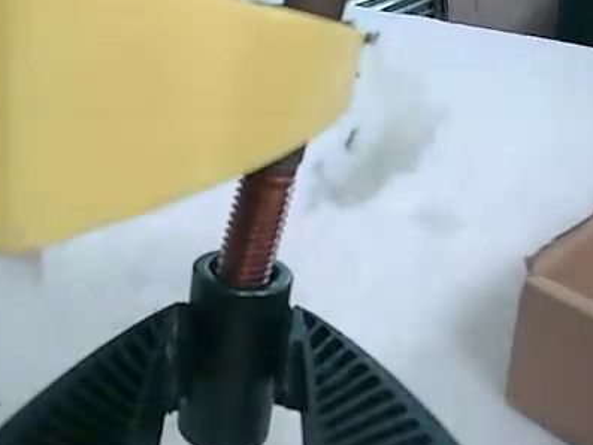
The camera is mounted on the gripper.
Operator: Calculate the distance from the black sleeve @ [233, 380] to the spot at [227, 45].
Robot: 71 mm
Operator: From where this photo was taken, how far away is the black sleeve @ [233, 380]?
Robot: 121 mm
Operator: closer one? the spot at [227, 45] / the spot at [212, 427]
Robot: the spot at [227, 45]
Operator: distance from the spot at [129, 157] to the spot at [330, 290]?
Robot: 173 mm
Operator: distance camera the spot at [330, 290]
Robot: 228 mm
